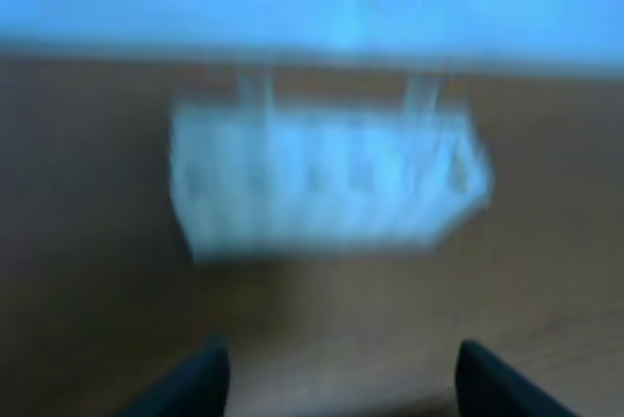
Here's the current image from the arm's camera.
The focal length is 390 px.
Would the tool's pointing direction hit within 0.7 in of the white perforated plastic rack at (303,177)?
nope
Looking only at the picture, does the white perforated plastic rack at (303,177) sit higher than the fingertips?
Yep.
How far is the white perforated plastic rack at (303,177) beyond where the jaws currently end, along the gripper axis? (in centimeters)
Approx. 13.9 cm.
